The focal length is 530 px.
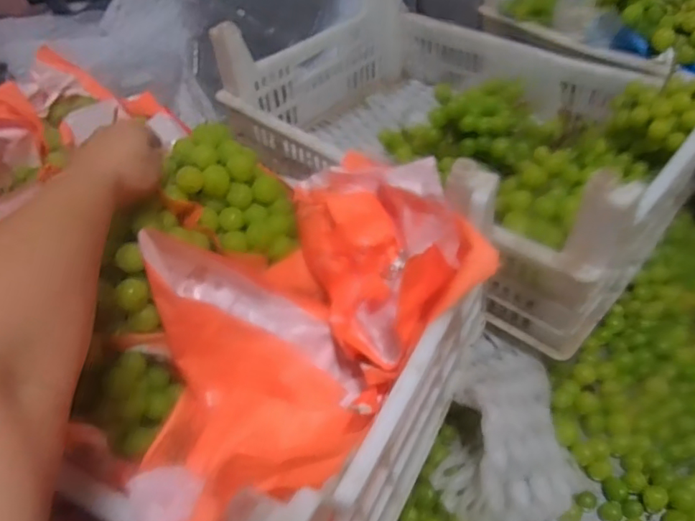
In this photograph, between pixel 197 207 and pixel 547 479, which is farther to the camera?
pixel 197 207

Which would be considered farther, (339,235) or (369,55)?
(369,55)

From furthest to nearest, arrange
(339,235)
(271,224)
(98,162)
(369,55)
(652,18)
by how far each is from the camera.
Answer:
1. (369,55)
2. (652,18)
3. (271,224)
4. (339,235)
5. (98,162)

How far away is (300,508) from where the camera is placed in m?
0.283

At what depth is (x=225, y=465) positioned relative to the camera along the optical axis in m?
0.284

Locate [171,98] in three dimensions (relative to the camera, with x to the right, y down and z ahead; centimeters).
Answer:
(-32.6, -30.0, 105.1)

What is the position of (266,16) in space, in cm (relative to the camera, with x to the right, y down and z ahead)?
(-13.7, -42.1, 97.3)

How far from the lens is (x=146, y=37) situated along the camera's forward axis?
1162mm

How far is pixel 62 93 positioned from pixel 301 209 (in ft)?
1.113

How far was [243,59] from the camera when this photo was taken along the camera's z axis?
774mm

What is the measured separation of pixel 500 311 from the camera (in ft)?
2.066

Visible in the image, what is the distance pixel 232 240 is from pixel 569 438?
0.423 metres

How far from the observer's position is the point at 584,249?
0.469 metres

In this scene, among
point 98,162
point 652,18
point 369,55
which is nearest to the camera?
point 98,162

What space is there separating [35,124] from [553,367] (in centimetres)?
67.9

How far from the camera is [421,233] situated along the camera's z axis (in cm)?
50.2

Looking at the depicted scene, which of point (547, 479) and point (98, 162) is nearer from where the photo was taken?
point (98, 162)

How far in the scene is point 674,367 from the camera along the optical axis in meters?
0.613

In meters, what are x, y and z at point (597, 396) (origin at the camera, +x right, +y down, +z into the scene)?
(0.305, 0.166, 0.615)

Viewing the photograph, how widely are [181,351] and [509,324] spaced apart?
370mm

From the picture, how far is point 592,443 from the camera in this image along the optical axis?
572 mm

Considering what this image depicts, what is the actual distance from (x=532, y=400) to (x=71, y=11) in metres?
1.215

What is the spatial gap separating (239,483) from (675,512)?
1.577 ft
